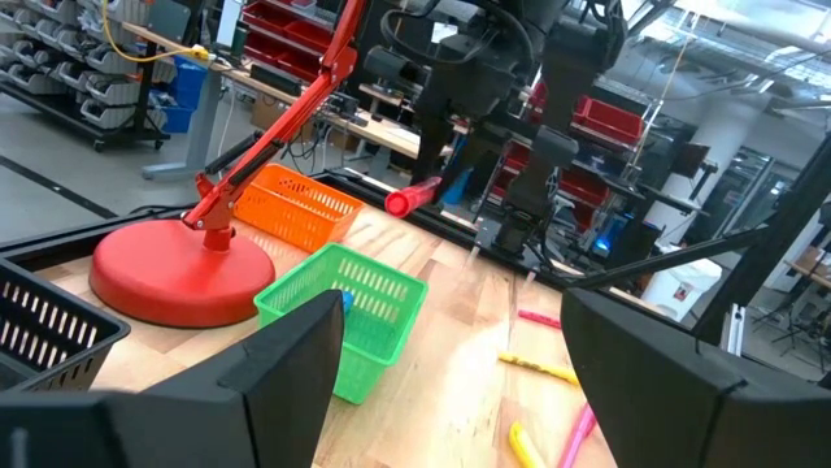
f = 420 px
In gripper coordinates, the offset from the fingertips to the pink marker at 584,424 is 15.1 cm to the right, 25.5 cm down and 22.6 cm forward.
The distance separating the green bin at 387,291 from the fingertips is 33.3 cm.
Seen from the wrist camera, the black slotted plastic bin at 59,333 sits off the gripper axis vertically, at 8.3 cm down.
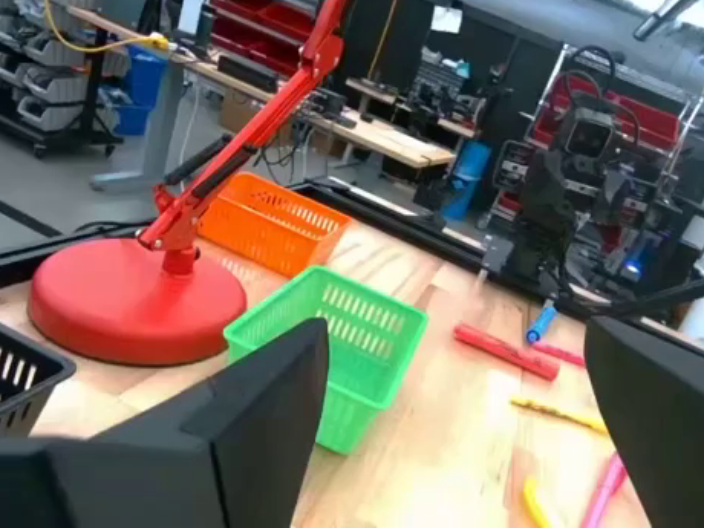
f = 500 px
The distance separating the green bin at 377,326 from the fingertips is 33.6 cm.
